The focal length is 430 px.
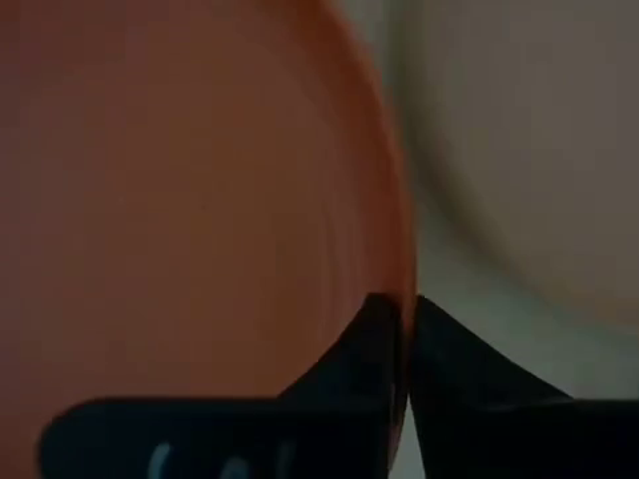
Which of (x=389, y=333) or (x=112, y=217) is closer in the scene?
(x=389, y=333)

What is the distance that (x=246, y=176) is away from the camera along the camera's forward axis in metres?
0.13

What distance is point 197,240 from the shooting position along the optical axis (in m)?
0.14

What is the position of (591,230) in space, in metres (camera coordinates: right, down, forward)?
(0.090, -0.003, 0.133)

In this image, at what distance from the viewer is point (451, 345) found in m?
0.07

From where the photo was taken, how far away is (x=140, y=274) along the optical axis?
0.14 meters

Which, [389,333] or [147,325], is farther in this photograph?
[147,325]

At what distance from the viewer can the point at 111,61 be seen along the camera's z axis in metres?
0.13

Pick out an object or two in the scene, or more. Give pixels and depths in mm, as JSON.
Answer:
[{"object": "tan plate", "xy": [601, 160], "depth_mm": 130}]

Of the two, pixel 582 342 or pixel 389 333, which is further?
pixel 582 342

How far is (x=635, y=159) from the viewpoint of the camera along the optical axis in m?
0.13

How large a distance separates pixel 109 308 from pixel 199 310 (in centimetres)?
3.0

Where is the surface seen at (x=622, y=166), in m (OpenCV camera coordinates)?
(0.099, -0.024, 0.130)

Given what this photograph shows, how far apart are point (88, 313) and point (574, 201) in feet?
0.53

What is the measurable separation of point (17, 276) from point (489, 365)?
14.8 centimetres

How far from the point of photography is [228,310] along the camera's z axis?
13.8 cm

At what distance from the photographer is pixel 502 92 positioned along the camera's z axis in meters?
0.13

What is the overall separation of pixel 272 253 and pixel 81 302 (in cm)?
6.6
